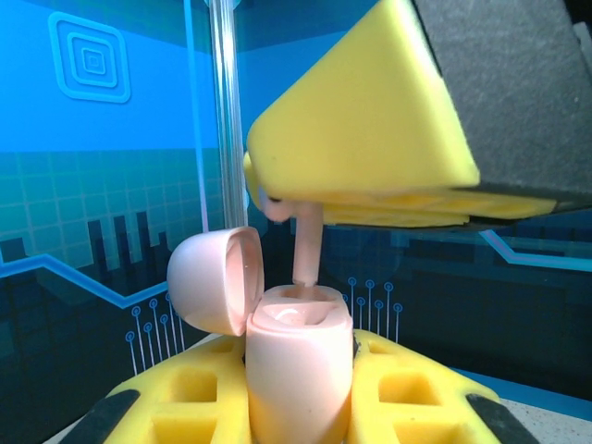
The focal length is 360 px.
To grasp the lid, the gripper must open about 2.2 centimeters.
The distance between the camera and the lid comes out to 6.9 centimeters.
